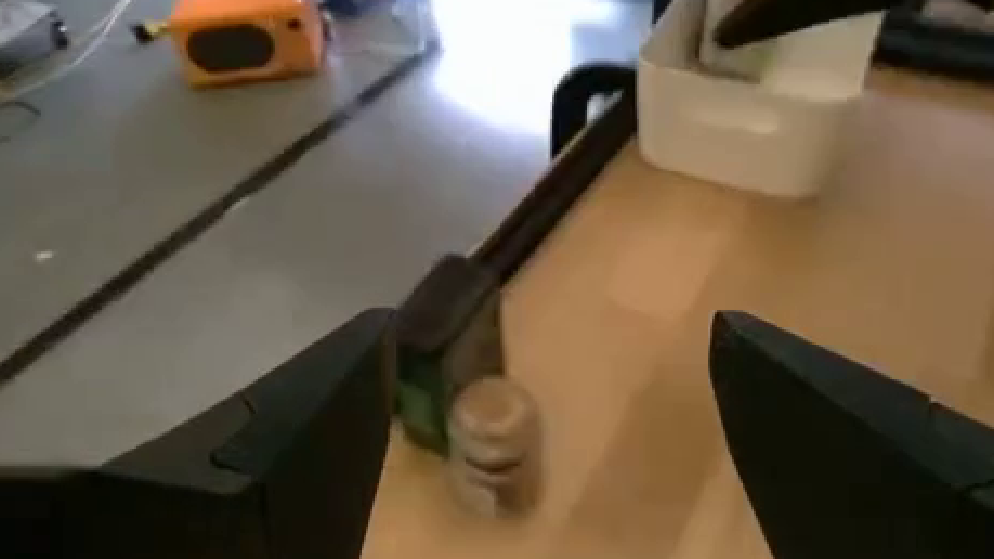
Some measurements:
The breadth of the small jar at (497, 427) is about 0.04 m.
